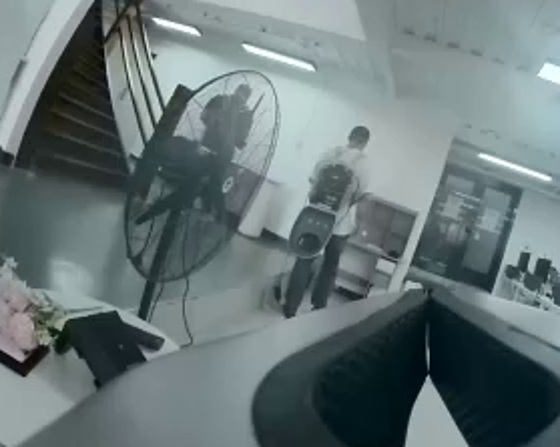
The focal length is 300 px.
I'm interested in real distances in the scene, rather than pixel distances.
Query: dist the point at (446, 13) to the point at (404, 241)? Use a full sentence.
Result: The distance of the point at (446, 13) from the point at (404, 241) is about 2.56 meters.
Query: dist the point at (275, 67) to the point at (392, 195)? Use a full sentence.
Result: The distance of the point at (275, 67) from the point at (392, 195) is about 2.52 meters.
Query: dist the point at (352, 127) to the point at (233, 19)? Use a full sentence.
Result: The distance of the point at (352, 127) from the point at (233, 19) is about 2.26 meters.
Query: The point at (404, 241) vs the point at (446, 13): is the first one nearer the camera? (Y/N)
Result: N
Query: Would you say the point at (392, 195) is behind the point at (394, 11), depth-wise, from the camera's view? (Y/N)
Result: Y
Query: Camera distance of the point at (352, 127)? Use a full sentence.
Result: The image puts the point at (352, 127) at a depth of 3.73 meters.
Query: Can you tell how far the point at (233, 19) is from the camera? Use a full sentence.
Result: The point at (233, 19) has a depth from the camera of 3.79 meters.
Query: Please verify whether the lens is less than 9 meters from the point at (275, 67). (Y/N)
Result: Y
